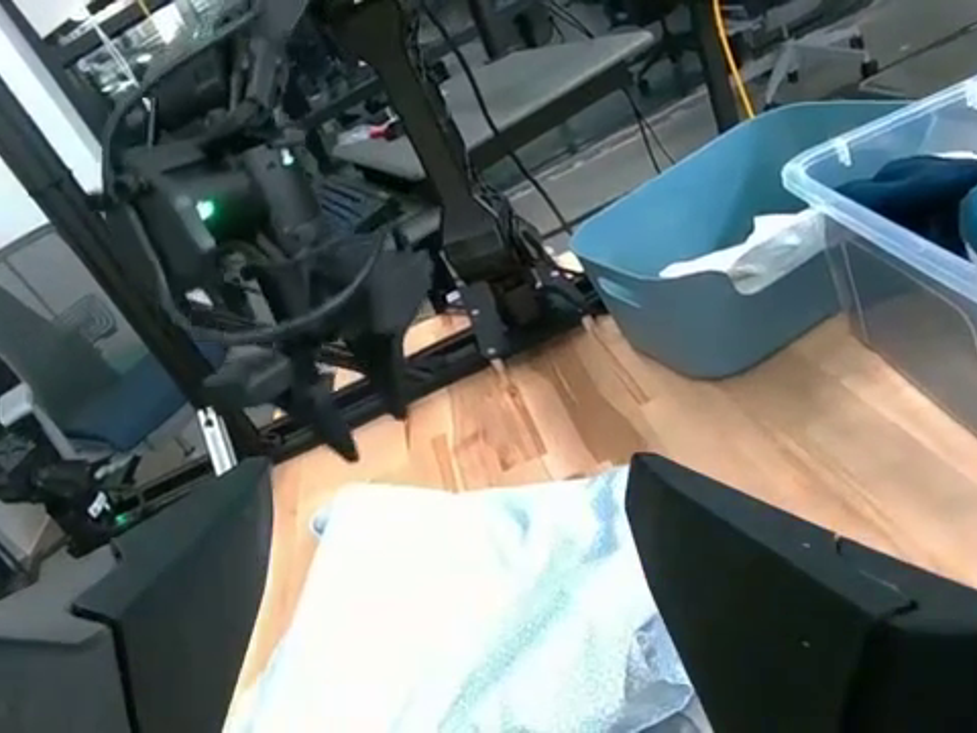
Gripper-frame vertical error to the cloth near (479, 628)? The gripper should go 276 mm down.
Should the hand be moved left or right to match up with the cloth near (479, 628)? Pretty sure it's right.
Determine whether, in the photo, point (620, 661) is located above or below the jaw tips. In the photo, point (620, 661) is below the jaw tips.
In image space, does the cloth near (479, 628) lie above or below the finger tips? The cloth near (479, 628) appears below the finger tips in the camera image.
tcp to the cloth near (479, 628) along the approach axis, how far 268 mm forward.
